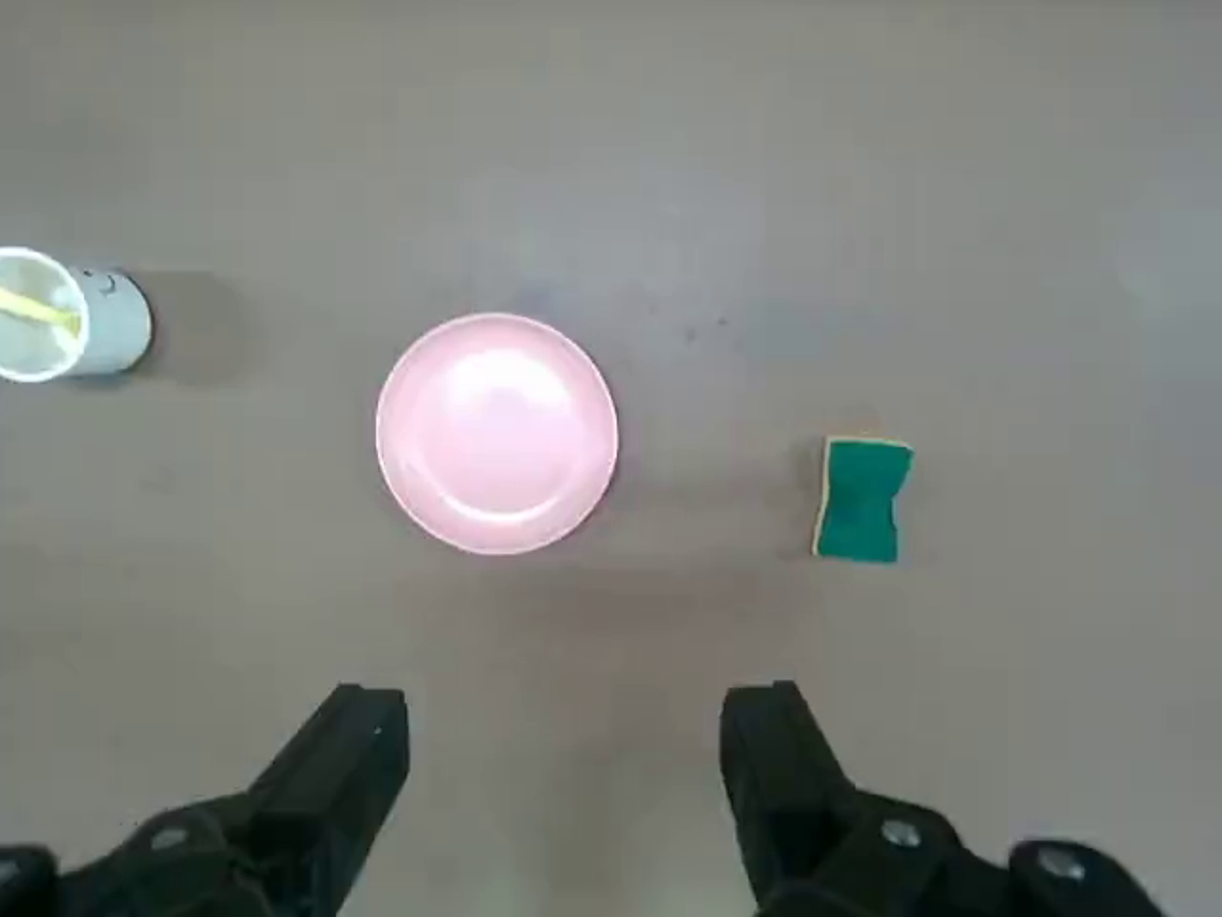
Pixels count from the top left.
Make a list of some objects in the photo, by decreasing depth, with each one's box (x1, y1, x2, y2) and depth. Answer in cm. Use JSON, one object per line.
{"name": "pink plate", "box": [376, 313, 619, 554], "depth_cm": 63.0}
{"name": "green sponge", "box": [813, 436, 913, 564], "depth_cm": 61.4}
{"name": "white cup", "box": [0, 246, 153, 382], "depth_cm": 58.5}
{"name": "yellow stick", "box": [0, 288, 80, 336], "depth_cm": 55.6}

